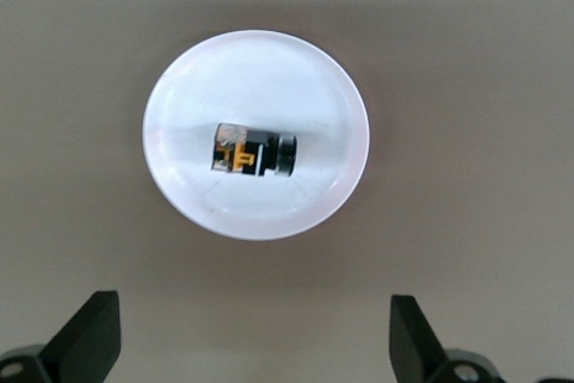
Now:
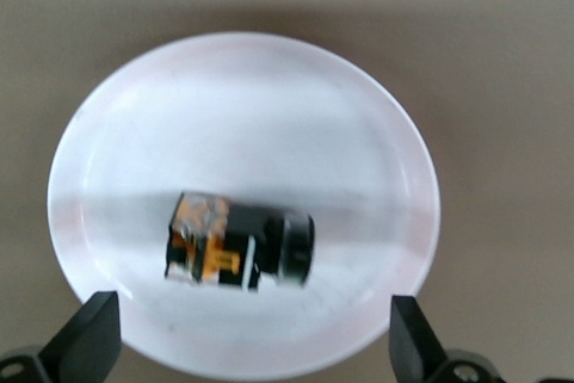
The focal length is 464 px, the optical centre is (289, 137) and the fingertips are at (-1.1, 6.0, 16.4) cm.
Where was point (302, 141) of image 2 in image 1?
[289, 92]
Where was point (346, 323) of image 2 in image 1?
[318, 205]
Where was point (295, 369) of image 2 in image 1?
[289, 231]
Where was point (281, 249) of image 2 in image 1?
[277, 155]
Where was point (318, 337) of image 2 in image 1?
[301, 213]
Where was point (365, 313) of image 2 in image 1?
[329, 198]
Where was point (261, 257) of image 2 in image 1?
[266, 156]
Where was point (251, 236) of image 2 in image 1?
[261, 144]
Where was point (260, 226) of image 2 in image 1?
[266, 139]
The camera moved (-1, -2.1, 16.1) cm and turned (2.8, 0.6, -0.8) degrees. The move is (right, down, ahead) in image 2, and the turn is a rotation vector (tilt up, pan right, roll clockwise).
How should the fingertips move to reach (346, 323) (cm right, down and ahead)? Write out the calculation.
Same point in image 1: (318, 205)
Lens distortion: small
With the camera's turn undone = (318, 205) rotated by (-2.8, -0.6, 0.8) degrees = (312, 229)
Parallax in y = 229 - 323 = -94 px
Pixels from centre = 229 - 137 = 92 px
Depth = (focal length · move down - pixels from centre · move ahead) / parallax = (464 · (-2.1) - 92 · 16.1) / (-94) = (-974.4 - 1481.2) / (-94) = -2455.6 / (-94) = 26.1 cm
Right of the camera = (x - centre x) · depth / focal length = (346 - 289) · 26.1 / 464 = 3.2 cm
Down from the camera = (y - centre y) · depth / focal length = (323 - 137) · 26.1 / 464 = 10.5 cm
From the fingertips = (right, down, depth) - fingertips = (3.2, 10.5, 26.1) - (-1.1, 6.0, 16.4) = (4.3, 4.5, 9.7) cm
Between the fingers? no
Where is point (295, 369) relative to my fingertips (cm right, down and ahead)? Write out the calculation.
Same point in image 1: (289, 231)
Lens distortion: small
With the camera's turn undone = (289, 231) rotated by (-2.8, -0.6, 0.8) degrees = (283, 255)
Parallax in y = 255 - 369 = -114 px
Pixels from centre = 255 - 137 = 118 px
Depth = (focal length · move down - pixels from centre · move ahead) / parallax = (464 · (-2.1) - 118 · 16.1) / (-114) = (-974.4 - 1899.8) / (-114) = -2874.2 / (-114) = 25.2 cm
Right of the camera = (x - centre x) · depth / focal length = (295 - 289) · 25.2 / 464 = 0.3 cm
Down from the camera = (y - centre y) · depth / focal length = (369 - 137) · 25.2 / 464 = 12.6 cm
From the fingertips = (right, down, depth) - fingertips = (0.3, 12.6, 25.2) - (-1.1, 6.0, 16.4) = (1.4, 6.6, 8.8) cm
Between the fingers? no
